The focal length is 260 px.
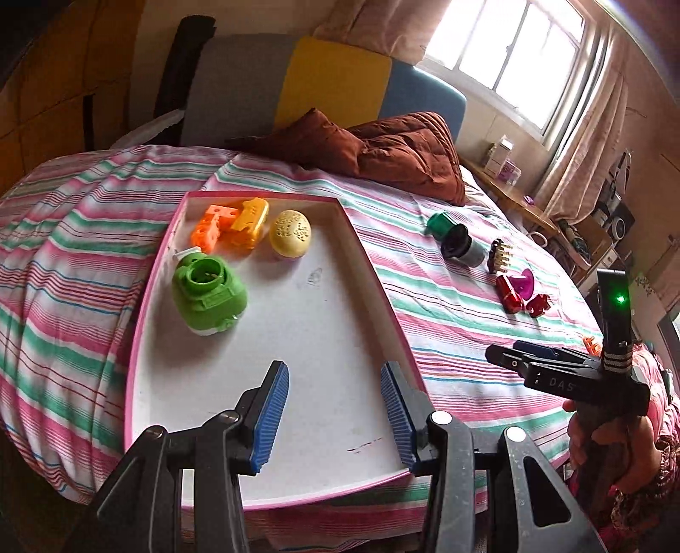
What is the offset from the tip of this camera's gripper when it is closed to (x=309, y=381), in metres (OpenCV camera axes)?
(-0.017, 0.026, 0.049)

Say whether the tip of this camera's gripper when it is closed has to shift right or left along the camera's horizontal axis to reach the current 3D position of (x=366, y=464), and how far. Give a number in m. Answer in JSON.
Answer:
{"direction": "right", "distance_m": 0.021}

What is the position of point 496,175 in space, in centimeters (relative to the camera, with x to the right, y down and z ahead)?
(81.2, -61.1, 102.1)

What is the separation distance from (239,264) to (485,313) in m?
0.305

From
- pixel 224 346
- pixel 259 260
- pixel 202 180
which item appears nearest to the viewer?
pixel 224 346

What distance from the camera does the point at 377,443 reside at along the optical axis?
15.9 centimetres

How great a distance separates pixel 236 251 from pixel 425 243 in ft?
0.893

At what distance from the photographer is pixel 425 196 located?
1.693 feet

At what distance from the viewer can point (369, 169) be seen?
0.449 metres

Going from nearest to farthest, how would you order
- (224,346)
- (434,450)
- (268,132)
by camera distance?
(434,450) < (224,346) < (268,132)

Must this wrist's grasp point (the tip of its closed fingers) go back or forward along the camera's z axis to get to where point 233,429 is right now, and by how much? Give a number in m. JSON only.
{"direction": "back", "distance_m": 0.062}

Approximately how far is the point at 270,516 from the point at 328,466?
5.2cm

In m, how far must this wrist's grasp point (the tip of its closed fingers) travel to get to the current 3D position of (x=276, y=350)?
0.073

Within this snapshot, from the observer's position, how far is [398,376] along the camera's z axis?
0.104m

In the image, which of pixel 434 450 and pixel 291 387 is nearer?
pixel 434 450

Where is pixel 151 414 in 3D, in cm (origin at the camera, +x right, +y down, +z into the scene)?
(-12.0, 7.7, 12.8)

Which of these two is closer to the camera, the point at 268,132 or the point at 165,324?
the point at 165,324

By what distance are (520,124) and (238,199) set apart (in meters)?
1.758

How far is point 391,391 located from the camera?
0.100 m

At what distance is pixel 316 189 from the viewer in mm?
375

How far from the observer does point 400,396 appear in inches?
3.58

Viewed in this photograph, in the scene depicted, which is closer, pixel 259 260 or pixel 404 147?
pixel 259 260

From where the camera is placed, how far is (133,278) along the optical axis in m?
0.195

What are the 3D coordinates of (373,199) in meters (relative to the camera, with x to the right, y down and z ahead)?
(0.068, -0.168, 0.423)

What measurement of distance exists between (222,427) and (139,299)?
0.549 ft

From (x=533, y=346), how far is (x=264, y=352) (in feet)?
0.932

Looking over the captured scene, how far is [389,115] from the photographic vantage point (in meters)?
0.818
